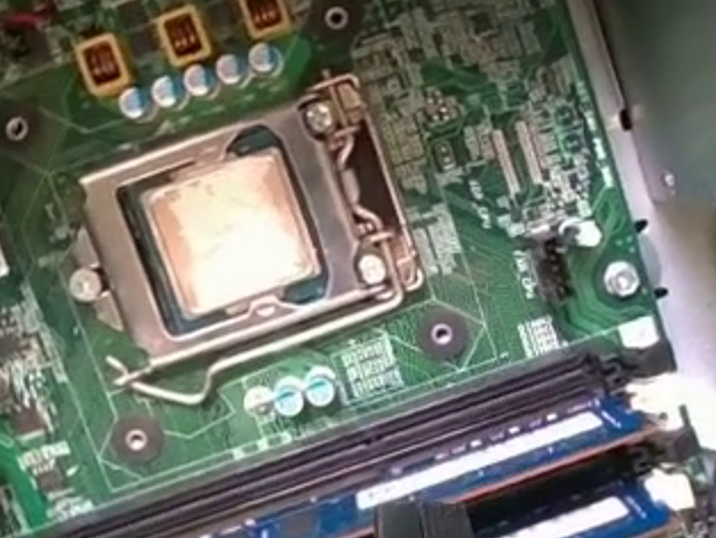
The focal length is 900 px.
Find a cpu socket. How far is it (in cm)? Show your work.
Location: (251, 238)
Endpoints: (95, 307), (395, 190)
Apparent size = √((395 - 95)² + (307 - 190)²) = 322 px
Actual size ≈ 7.2 cm
Distance from the camera = focal length · actual size / apparent size = 900 · 7.2 / 322 = 20.1 cm
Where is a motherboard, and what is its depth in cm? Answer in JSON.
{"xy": [115, 162], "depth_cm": 19.9}
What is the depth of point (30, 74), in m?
0.198
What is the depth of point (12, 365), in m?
0.206
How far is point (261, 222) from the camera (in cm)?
19.9
